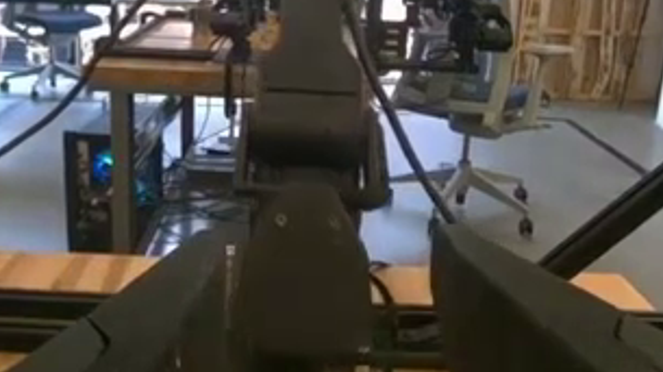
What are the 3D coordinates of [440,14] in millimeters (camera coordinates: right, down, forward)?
(307, -492, 2007)

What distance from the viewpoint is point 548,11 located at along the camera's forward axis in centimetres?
474.8

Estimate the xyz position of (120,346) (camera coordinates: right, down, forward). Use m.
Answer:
(-0.020, 0.015, 0.067)

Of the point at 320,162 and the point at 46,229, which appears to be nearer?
the point at 320,162

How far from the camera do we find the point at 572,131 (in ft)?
14.551

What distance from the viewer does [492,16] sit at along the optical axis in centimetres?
175.9

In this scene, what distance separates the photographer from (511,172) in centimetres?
367.0

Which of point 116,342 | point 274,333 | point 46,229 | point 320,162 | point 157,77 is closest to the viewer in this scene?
point 116,342

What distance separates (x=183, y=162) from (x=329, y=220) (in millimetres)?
2692

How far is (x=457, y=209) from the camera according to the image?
3157 millimetres

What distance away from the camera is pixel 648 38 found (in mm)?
4748

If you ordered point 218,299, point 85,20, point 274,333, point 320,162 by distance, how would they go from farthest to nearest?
point 85,20 → point 320,162 → point 274,333 → point 218,299

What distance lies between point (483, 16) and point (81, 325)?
180.8 cm

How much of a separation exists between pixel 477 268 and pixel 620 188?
3.723m

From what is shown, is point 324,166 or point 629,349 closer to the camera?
point 629,349

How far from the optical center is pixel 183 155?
117.66 inches

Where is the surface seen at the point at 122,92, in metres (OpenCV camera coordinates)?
(-0.544, -0.243, 1.780)

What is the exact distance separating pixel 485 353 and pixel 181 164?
9.485ft

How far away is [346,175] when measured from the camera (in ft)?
1.257

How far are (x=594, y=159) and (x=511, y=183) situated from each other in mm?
811

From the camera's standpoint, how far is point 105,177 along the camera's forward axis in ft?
7.715

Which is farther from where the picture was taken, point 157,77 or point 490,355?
point 157,77

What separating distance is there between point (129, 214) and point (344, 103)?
1.600 metres
